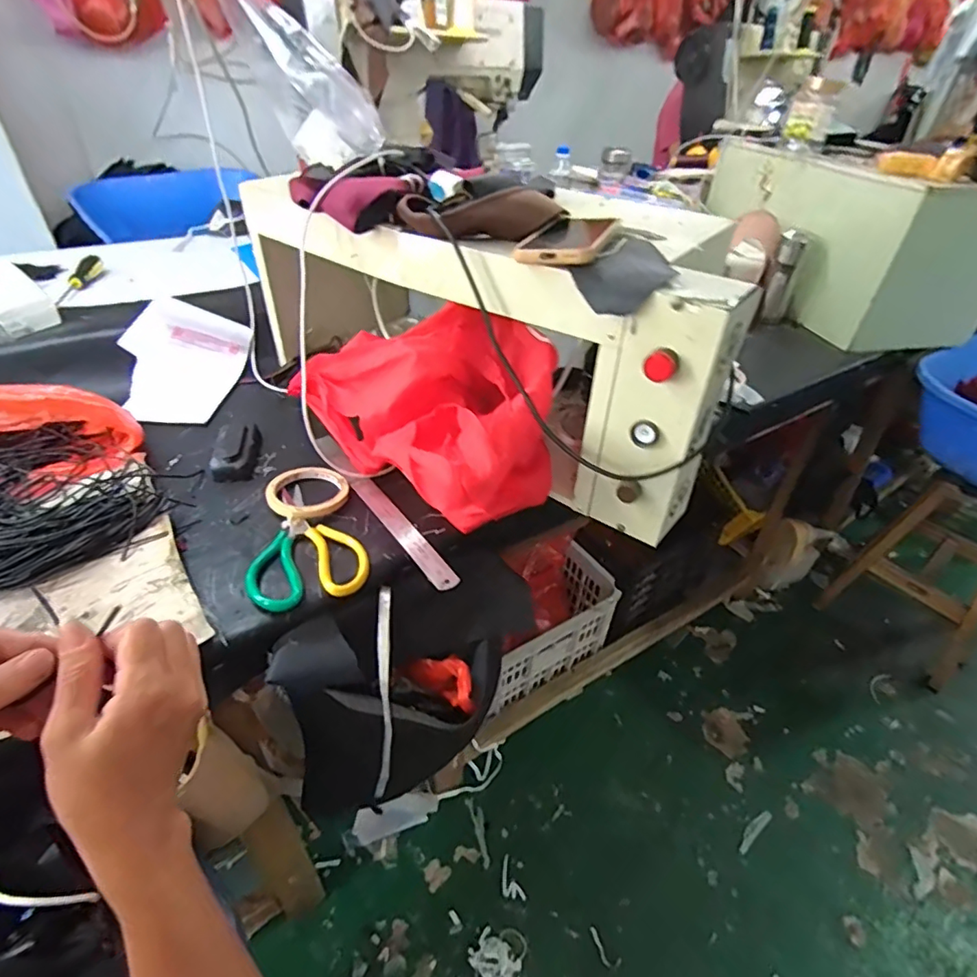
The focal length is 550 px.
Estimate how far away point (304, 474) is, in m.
0.66
